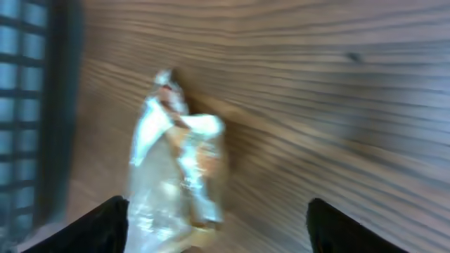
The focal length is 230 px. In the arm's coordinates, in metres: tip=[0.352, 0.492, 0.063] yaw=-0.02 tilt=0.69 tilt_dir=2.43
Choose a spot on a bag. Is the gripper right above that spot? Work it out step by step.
Bag: pixel (176, 175)
Going straight down, the gripper lands at: (278, 177)
Gap right in the picture ≈ -0.058 m
Gap up in the picture ≈ 0.001 m
Picture right, in the arm's axes = (cos(yaw), sin(yaw)) = (cos(-0.02), sin(-0.02)) = (1.000, -0.020)
Picture up, in the arm's axes = (-sin(yaw), cos(yaw)) = (0.020, 1.000)
Move = gap right * picture right + gap up * picture up = -0.058 * (1.000, -0.020) + 0.001 * (0.020, 1.000) = (-0.058, 0.002) m
Goal = tip + move = (0.352, 0.492) + (-0.058, 0.002) = (0.294, 0.494) m
Length of the move = sqrt((-0.058)^2 + 0.002^2) = 0.058 m
Lined up (within 0.02 m)? 0.058 >= 0.02, so no
